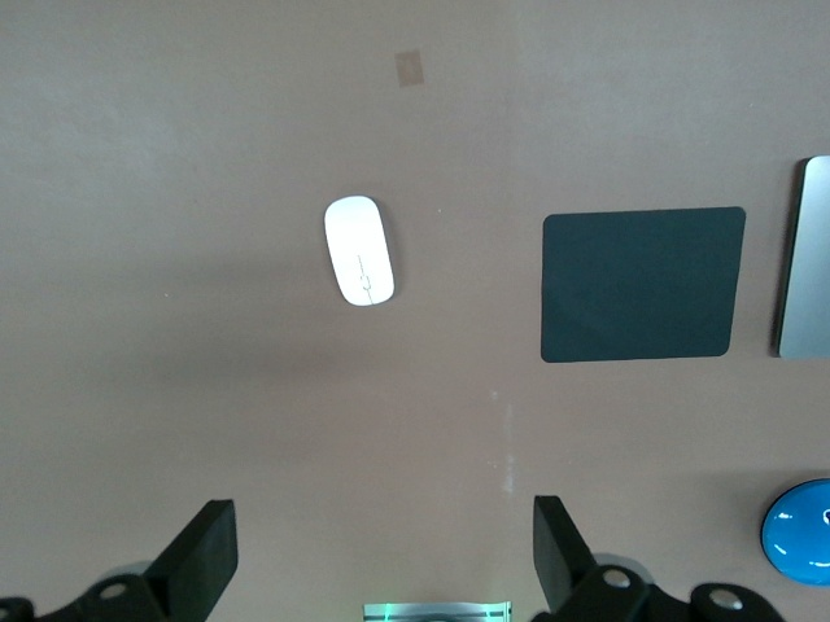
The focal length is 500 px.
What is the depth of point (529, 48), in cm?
46.6
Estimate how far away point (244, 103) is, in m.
0.486
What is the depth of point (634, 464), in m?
0.589
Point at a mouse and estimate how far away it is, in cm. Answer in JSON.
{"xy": [359, 250], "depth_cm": 51.2}
